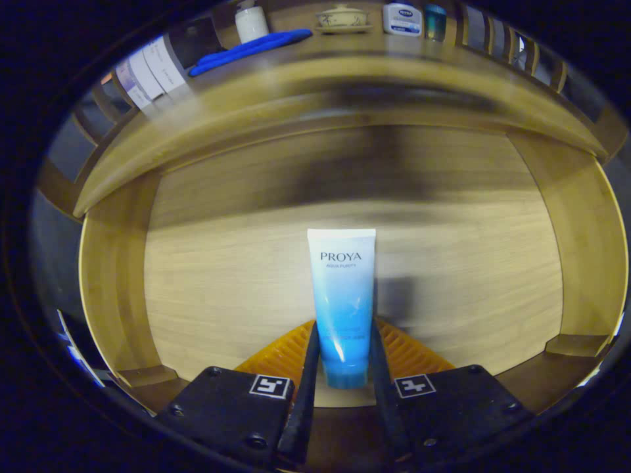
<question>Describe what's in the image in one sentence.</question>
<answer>A gripper with black and orange fingers is at a PROYA tube in a light wooden drawer or tray, with several bottles and containers on a ledge behind it.</answer>
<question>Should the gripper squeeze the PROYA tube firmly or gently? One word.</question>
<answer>Gently</answer>
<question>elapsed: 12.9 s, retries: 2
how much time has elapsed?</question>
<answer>12.9 s</answer>
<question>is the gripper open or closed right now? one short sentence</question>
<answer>It's partly open, with the fingers on either side of the tube.</answer>
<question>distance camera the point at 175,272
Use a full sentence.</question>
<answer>The image puts the point at 175,272 at a depth of 191 millimetres.</answer>
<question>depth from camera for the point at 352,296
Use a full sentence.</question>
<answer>The camera sees the point at 352,296 at a depth of 116 millimetres.</answer>
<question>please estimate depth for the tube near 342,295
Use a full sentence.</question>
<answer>The z-distance from the camera to the tube near 342,295 is 116 millimetres.</answer>
